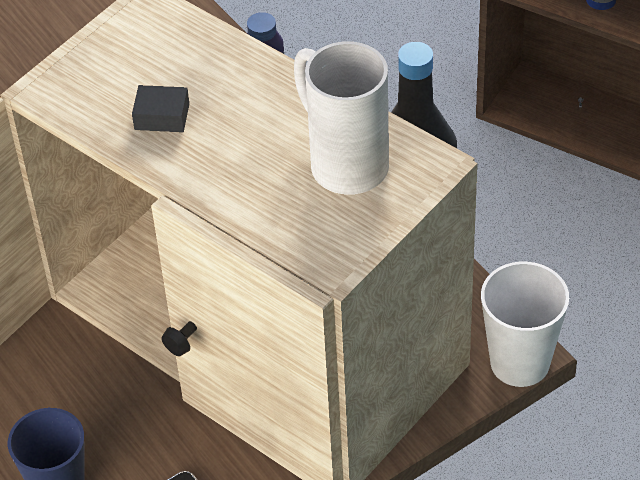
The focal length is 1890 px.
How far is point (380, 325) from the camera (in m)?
1.572
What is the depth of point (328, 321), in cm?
150.0
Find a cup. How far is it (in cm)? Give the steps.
Location: (523, 307)
Edges: (525, 262), (525, 386)
Apparent size = 386 - 262 = 124 px
True size: about 12.0 cm
Distance = focal length * true size / apparent size = 1890 * 12.0 / 124 = 182.9 cm
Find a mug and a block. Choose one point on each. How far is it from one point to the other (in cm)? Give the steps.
Mug: pixel (345, 122), depth: about 149.0 cm
Block: pixel (160, 108), depth: about 160.0 cm
Difference across the image: about 15.6 cm
Depth difference = 160.0 - 149.0 = 11.0 cm
Total distance = sqrt(difference across the image^2 + depth difference^2) = sqrt(15.6^2 + 11.0^2) = 19.1 cm
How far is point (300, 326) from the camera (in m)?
1.523
